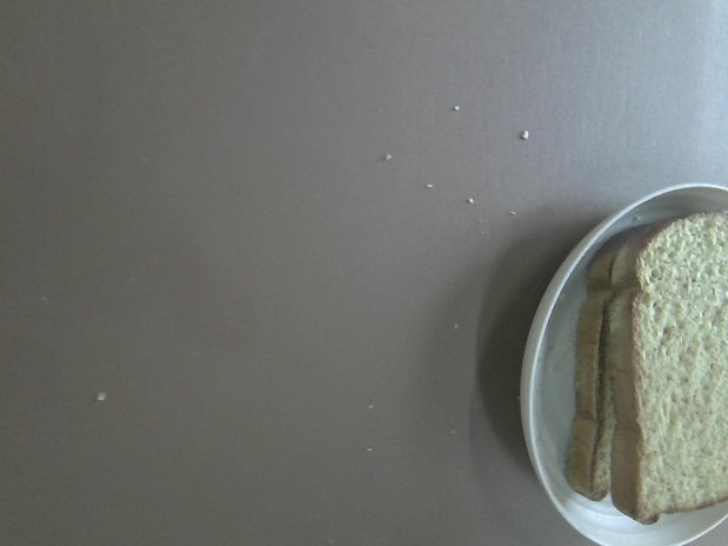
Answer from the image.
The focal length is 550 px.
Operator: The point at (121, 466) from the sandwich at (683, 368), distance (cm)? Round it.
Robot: roughly 26 centimetres
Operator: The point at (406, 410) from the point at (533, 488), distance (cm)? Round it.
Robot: roughly 9 centimetres
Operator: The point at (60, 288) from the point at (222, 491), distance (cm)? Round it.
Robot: roughly 11 centimetres
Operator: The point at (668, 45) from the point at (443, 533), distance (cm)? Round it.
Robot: roughly 29 centimetres
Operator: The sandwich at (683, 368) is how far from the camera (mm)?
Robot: roughly 262 millimetres
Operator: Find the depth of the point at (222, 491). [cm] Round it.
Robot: roughly 24 centimetres
